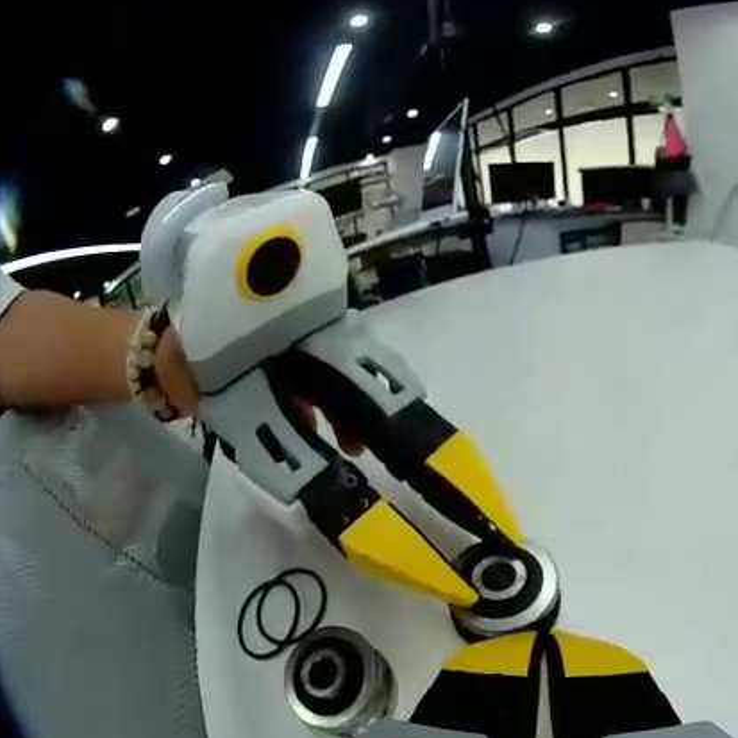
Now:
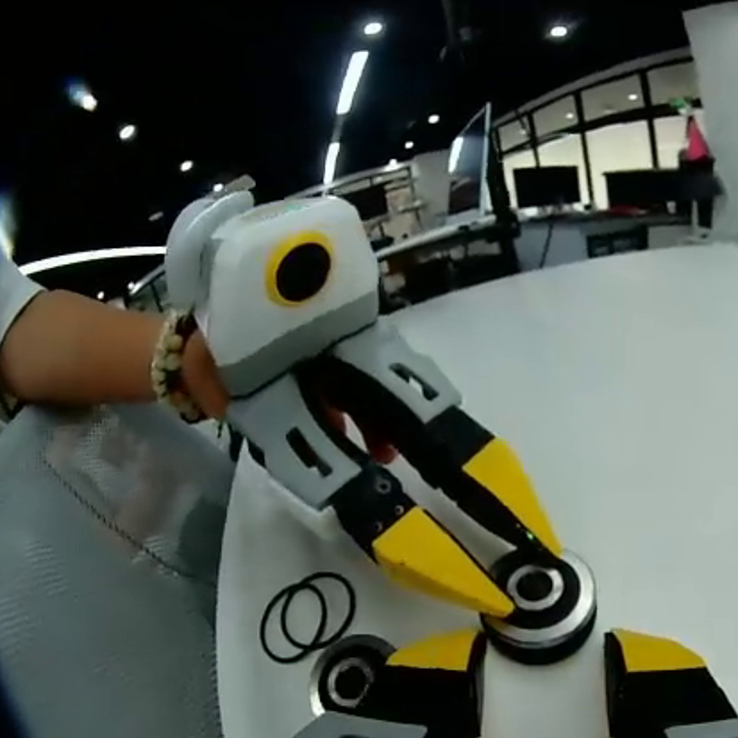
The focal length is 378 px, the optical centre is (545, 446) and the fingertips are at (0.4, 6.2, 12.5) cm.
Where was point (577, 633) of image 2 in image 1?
[539, 622]
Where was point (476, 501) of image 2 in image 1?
[440, 493]
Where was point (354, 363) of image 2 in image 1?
[322, 357]
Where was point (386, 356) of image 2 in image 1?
[354, 350]
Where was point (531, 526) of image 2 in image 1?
[493, 517]
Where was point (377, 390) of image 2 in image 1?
[345, 384]
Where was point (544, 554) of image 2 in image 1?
[507, 545]
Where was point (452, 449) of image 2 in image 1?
[417, 442]
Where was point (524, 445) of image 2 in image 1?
[488, 439]
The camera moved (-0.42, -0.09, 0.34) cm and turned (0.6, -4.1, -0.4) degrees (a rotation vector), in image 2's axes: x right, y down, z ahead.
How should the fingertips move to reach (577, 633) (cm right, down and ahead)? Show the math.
Same point in image 1: (539, 622)
Lens distortion: too large to triangulate
Estimated depth ≈ 11.5 cm
Right of the camera ≈ 1.0 cm
Down from the camera ≈ 6.3 cm
Offset = (right, down, depth) − fingertips = (1.0, 6.3, 11.5) − (0.4, 6.2, 12.5) = (0.6, 0.1, -1.0) cm
Is that point where the fingertips would close? yes
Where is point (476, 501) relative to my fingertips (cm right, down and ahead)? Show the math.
Same point in image 1: (440, 493)
Lens distortion: small
Without the rotation = (440, 493) rotated by (-0.6, 4.1, 0.4) degrees = (468, 496)
Parallax in x = 468 − 476 = -8 px, too small to triangulate
Estimated depth ≈ 13.9 cm
Right of the camera = (x − centre x) × depth / focal length = (476 − 545) × 13.9 / 378 = -2.5 cm
Down from the camera = (y − centre y) × depth / focal length = (501 − 446) × 13.9 / 378 = 2.0 cm
Offset = (right, down, depth) − fingertips = (-2.5, 2.0, 13.9) − (0.4, 6.2, 12.5) = (-2.9, -4.2, 1.4) cm
Is that point where the fingertips would close? no
